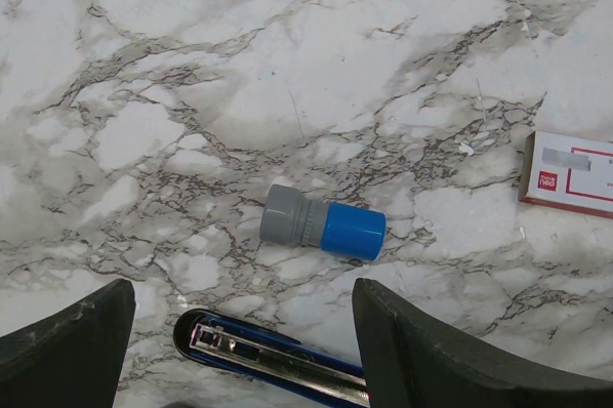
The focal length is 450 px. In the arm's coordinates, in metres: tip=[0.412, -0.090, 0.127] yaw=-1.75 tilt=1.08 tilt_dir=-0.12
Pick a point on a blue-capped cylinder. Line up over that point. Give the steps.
Blue-capped cylinder: at (342, 228)
Going straight down, the gripper lands at: (270, 304)
Gap right in the picture ~ 0.041 m
Gap up in the picture ~ 0.039 m
Picture right, in the arm's axes = (cos(yaw), sin(yaw)) = (cos(-1.75), sin(-1.75)) = (-0.178, -0.984)
Picture up, in the arm's axes = (-sin(yaw), cos(yaw)) = (0.984, -0.178)
Move = gap right * picture right + gap up * picture up = 0.041 * (-0.178, -0.984) + 0.039 * (0.984, -0.178) = (0.031, -0.047) m
Target = tip + move = (0.412, -0.090) + (0.031, -0.047) = (0.443, -0.137) m
Length of the move = sqrt(0.031**2 + (-0.047)**2) = 0.056 m
Lined up already (within 0.02 m)? 0.056 >= 0.02, so no
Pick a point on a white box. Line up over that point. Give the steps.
White box: at (586, 176)
Going straight down, the gripper lands at: (270, 304)
Gap right in the picture ~ 0.175 m
Gap up in the picture ~ 0.067 m
Picture right, in the arm's axes = (cos(yaw), sin(yaw)) = (cos(-1.75), sin(-1.75)) = (-0.178, -0.984)
Picture up, in the arm's axes = (-sin(yaw), cos(yaw)) = (0.984, -0.178)
Move = gap right * picture right + gap up * picture up = 0.175 * (-0.178, -0.984) + 0.067 * (0.984, -0.178) = (0.035, -0.184) m
Target = tip + move = (0.412, -0.090) + (0.035, -0.184) = (0.447, -0.274) m
Length of the move = sqrt(0.035**2 + (-0.184)**2) = 0.187 m
Lined up already (within 0.02 m)? 0.187 >= 0.02, so no
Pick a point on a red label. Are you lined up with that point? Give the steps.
Red label: at (547, 181)
Going straight down, the gripper lands at: (270, 304)
Gap right in the picture ~ 0.154 m
Gap up in the picture ~ 0.064 m
Picture right, in the arm's axes = (cos(yaw), sin(yaw)) = (cos(-1.75), sin(-1.75)) = (-0.178, -0.984)
Picture up, in the arm's axes = (-sin(yaw), cos(yaw)) = (0.984, -0.178)
Move = gap right * picture right + gap up * picture up = 0.154 * (-0.178, -0.984) + 0.064 * (0.984, -0.178) = (0.036, -0.163) m
Target = tip + move = (0.412, -0.090) + (0.036, -0.163) = (0.448, -0.253) m
Length of the move = sqrt(0.036**2 + (-0.163)**2) = 0.167 m
Lined up (within 0.02 m)? 0.167 >= 0.02, so no
